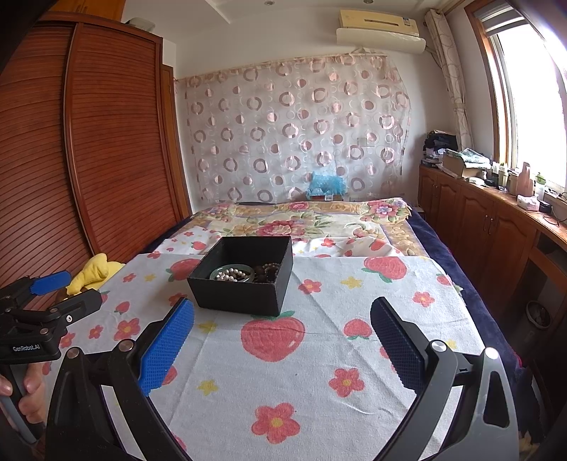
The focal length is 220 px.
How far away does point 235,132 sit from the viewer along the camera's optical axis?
197.5 centimetres

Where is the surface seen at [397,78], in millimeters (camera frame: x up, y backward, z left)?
(1547, -1456, -1099)

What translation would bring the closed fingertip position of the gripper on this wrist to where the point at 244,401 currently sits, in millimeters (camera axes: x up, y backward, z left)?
(-126, -42, 39)

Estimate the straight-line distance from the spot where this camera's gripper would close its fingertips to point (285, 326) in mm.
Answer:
154

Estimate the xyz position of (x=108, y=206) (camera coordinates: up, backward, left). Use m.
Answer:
(0.158, -0.798, 0.839)

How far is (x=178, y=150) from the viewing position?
77.39 inches

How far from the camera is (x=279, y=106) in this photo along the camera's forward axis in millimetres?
1811

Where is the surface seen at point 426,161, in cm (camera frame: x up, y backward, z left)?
(76.7, -171.6, -141.3)

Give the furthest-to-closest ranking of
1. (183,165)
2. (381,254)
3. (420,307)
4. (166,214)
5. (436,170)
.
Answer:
(183,165) > (436,170) > (166,214) > (381,254) > (420,307)

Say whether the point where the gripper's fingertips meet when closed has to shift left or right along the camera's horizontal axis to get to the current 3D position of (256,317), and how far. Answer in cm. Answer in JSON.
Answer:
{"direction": "left", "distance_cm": 3.8}

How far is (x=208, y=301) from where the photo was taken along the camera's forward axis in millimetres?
293

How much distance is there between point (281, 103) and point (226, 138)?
0.655m

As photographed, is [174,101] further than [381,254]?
Yes

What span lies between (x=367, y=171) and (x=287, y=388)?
2097mm

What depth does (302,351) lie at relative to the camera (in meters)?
0.225

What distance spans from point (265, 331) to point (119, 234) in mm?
1016

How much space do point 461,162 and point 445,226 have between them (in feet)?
1.865

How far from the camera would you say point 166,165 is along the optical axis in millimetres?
1224

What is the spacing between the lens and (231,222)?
1.346 m

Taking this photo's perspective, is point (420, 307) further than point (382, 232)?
No

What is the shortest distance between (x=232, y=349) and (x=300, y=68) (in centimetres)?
223.0

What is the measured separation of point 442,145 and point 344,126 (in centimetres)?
96.3

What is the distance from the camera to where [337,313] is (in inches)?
10.72

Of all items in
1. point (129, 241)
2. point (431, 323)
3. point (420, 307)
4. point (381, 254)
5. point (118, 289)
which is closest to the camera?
point (431, 323)

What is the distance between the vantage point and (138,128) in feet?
3.018

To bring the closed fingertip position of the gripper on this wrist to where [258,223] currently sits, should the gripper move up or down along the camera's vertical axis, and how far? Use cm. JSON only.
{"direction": "up", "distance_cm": 12.8}

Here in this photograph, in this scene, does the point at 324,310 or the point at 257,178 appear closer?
the point at 324,310
